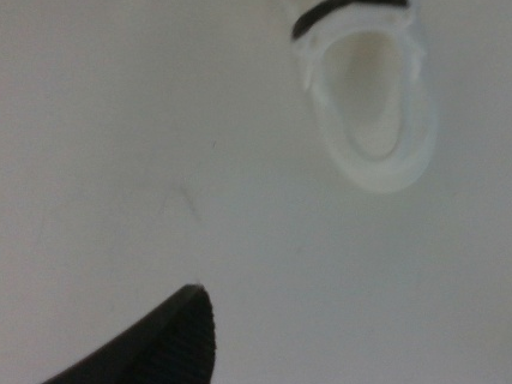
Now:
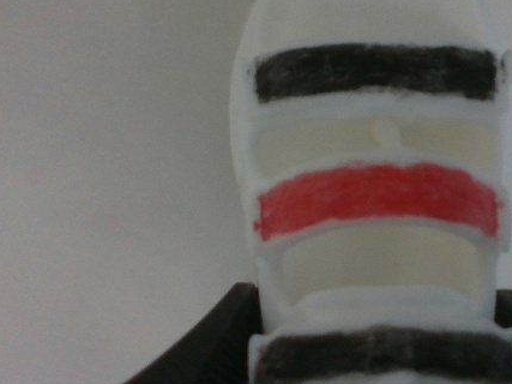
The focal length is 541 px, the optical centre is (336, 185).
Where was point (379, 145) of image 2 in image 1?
out of view
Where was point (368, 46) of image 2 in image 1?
out of view
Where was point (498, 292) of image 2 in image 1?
on the gripper
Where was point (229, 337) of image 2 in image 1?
on the gripper
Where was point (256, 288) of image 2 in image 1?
on the gripper
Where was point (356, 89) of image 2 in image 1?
out of view
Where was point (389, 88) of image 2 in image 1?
out of view
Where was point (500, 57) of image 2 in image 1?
out of view
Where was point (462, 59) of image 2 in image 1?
moved
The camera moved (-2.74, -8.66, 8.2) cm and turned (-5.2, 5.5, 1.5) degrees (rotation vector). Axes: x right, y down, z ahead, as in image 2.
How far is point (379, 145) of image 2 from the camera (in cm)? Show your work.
Match in image 1: out of view, so can't triangulate
Depth: about 8.6 cm
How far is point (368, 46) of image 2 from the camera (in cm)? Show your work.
Match in image 1: out of view, so can't triangulate
Depth: about 8.4 cm
